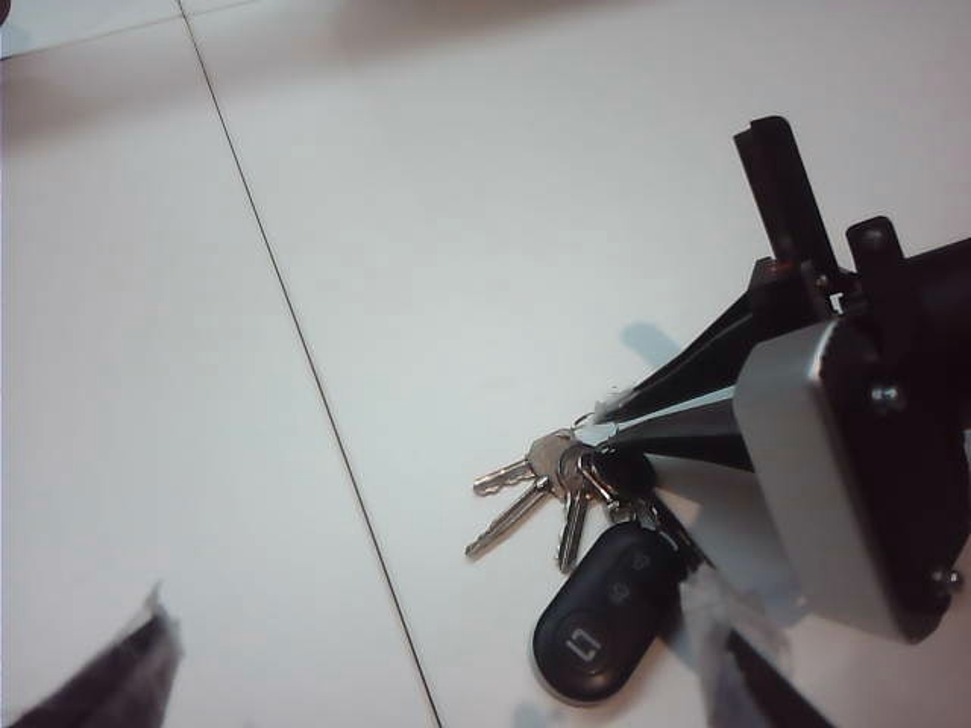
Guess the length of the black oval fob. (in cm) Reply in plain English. From one end to the other, the black oval fob is roughly 6.9 cm.
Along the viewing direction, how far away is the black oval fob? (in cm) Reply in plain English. The depth of the black oval fob is 24.0 cm.
